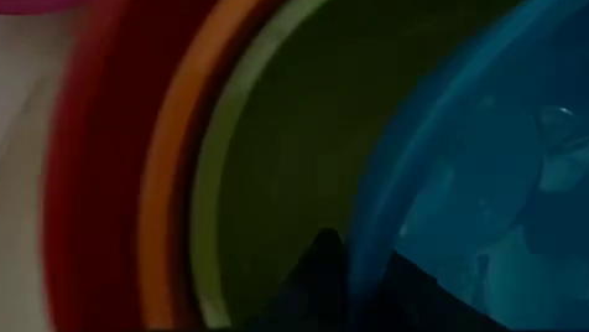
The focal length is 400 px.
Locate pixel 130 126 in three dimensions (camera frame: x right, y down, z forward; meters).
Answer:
(-0.040, -0.009, 0.101)

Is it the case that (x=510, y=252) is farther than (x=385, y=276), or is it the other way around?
(x=510, y=252)

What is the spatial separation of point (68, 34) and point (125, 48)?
0.381ft

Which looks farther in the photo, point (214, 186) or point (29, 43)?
point (29, 43)

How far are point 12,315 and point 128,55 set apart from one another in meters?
0.16

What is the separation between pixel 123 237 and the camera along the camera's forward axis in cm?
10.1

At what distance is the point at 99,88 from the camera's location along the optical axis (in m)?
0.09

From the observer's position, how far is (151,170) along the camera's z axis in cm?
10.5

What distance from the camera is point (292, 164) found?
142mm

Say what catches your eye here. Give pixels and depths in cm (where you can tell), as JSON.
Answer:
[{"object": "blue bowl", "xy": [541, 180], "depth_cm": 11.1}, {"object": "orange bowl", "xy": [176, 143], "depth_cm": 10.5}, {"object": "lime green bowl", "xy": [295, 143]}]

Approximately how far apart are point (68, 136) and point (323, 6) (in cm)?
7.2

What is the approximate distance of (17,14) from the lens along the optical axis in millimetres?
143

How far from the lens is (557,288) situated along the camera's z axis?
0.12 metres

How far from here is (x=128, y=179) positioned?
0.10 meters

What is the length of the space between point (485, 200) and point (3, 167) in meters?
0.20

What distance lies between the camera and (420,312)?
0.06 m

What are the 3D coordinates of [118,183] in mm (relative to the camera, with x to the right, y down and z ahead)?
(-43, 4, 100)
